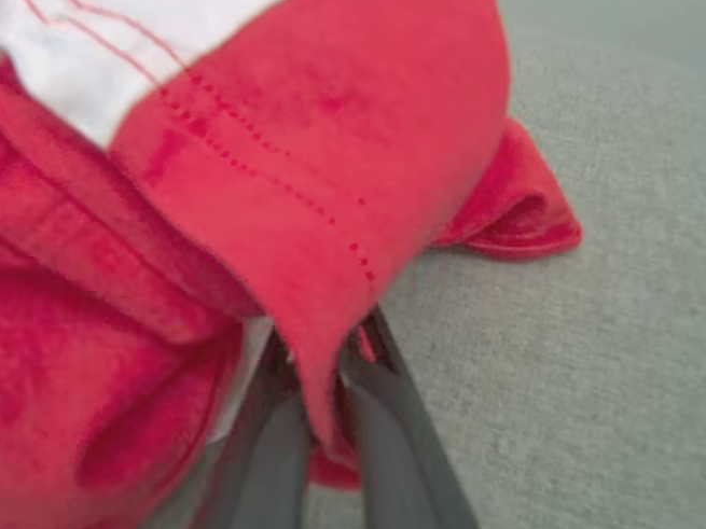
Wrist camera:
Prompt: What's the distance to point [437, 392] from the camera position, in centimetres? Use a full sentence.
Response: In this image, the depth of point [437, 392] is roughly 13.5 cm.

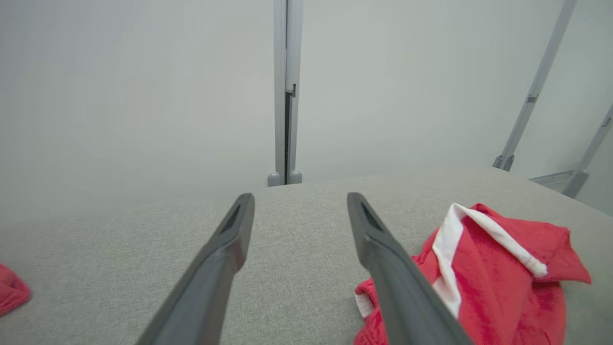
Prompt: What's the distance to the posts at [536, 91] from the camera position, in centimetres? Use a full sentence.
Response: In this image, the depth of the posts at [536, 91] is roughly 91.1 cm.

